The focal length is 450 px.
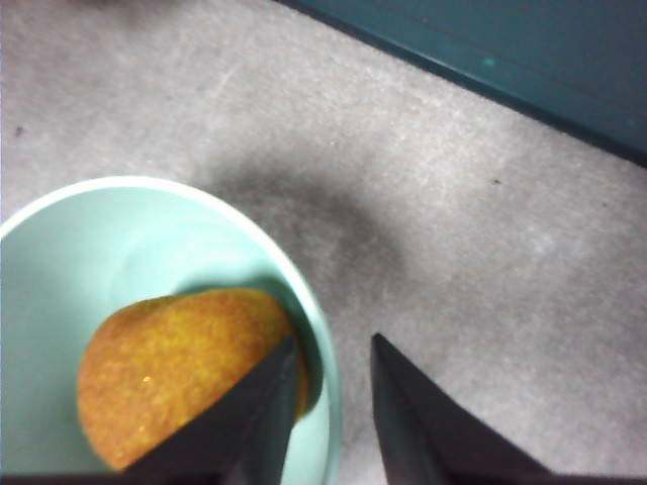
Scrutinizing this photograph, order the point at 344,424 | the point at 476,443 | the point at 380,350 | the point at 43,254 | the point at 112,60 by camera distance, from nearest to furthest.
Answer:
the point at 476,443 < the point at 380,350 < the point at 43,254 < the point at 344,424 < the point at 112,60

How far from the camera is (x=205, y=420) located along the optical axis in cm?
8.1

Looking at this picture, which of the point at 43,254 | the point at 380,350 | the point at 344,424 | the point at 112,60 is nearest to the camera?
the point at 380,350

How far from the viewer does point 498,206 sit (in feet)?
0.514

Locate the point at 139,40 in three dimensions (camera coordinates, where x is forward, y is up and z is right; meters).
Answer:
(0.190, 0.083, -0.080)

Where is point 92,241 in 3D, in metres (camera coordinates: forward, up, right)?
(0.143, 0.000, -0.075)

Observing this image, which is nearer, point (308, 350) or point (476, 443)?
point (476, 443)

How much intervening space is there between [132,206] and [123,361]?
0.145ft

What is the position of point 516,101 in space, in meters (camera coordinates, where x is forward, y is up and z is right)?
(0.154, 0.047, 0.062)

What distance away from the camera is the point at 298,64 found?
0.175 meters

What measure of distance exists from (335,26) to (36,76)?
0.132 metres

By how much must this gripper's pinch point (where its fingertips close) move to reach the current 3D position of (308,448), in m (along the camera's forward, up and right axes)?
(0.015, -0.033, -0.008)

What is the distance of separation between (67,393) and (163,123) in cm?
10.6

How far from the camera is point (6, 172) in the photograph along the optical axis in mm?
197

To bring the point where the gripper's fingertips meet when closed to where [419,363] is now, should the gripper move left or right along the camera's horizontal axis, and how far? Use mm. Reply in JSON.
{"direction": "right", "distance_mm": 29}

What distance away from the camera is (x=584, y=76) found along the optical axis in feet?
0.496

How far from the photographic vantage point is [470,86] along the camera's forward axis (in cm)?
15.9

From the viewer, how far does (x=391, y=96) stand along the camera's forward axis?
167mm

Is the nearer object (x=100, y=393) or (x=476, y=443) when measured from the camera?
(x=476, y=443)

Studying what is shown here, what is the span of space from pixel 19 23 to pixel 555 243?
0.241 metres

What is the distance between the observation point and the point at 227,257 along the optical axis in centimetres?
15.7

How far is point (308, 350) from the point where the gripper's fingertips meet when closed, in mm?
26

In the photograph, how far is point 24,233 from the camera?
0.129 metres

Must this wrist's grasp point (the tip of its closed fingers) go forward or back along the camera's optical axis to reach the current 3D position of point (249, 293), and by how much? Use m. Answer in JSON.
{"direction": "forward", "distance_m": 0.020}

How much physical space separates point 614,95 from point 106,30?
19.7 cm

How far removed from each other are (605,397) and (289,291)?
4.17 inches
